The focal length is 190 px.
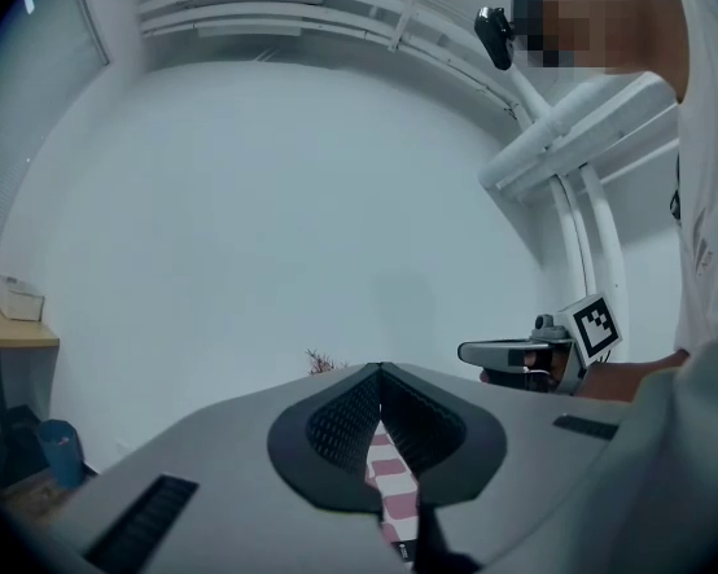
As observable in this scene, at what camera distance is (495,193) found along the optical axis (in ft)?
3.106

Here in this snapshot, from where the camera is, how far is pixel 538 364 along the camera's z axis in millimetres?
166

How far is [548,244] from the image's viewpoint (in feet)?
3.101

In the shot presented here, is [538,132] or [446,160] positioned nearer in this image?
[538,132]

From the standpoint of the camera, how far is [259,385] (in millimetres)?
556

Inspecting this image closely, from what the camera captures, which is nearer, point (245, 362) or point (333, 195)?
point (245, 362)

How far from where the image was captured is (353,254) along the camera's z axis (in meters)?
0.683

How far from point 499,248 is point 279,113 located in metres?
1.310

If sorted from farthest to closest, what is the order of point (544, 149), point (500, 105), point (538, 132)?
1. point (500, 105)
2. point (544, 149)
3. point (538, 132)

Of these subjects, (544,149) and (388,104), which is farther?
(388,104)

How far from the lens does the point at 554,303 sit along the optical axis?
2.963 feet

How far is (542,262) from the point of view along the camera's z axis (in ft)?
3.190

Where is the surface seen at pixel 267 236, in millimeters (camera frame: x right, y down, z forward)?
(-314, -168, 628)

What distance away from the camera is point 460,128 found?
98.9 centimetres

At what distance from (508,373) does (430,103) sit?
64.01 inches

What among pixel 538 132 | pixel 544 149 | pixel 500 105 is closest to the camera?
pixel 538 132

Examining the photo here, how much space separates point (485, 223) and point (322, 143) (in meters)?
0.899

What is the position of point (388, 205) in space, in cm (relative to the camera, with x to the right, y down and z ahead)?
(11.6, -33.3, 74.8)

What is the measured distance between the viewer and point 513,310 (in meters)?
0.831

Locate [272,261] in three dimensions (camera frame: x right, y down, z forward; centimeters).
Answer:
(-28.5, -8.2, 62.2)

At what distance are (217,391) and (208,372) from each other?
0.067 m

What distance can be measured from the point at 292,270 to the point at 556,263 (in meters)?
1.514

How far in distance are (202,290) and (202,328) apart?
120 mm
